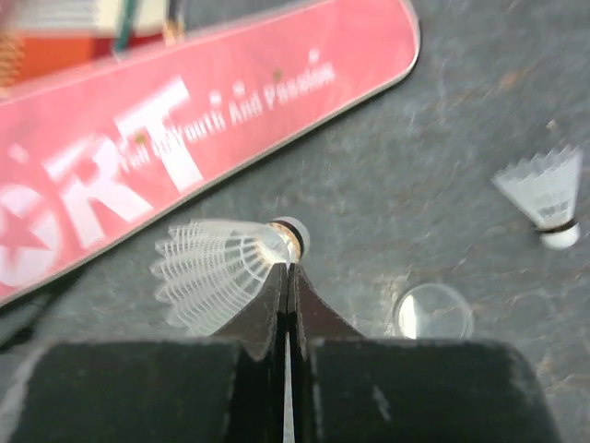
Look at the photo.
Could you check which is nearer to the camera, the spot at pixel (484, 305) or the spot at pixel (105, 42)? spot at pixel (484, 305)
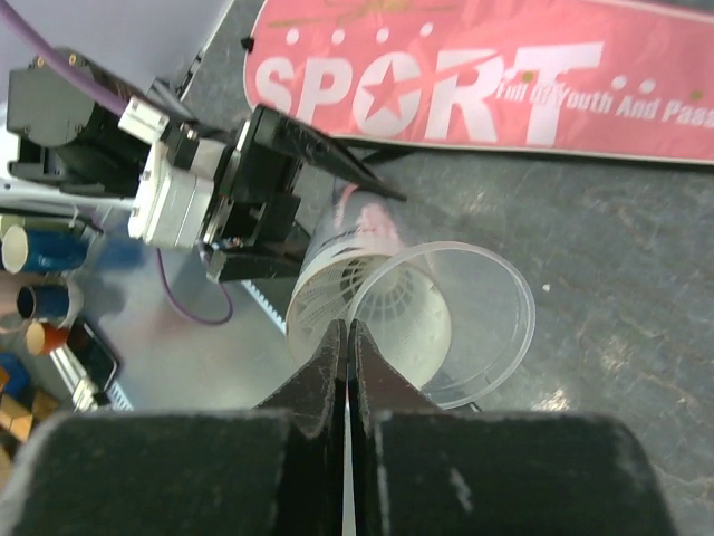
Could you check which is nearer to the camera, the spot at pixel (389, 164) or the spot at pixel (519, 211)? spot at pixel (519, 211)
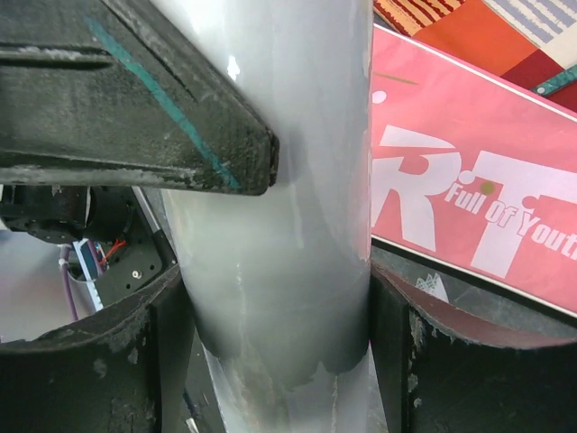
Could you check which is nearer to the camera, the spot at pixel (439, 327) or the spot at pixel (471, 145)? spot at pixel (439, 327)
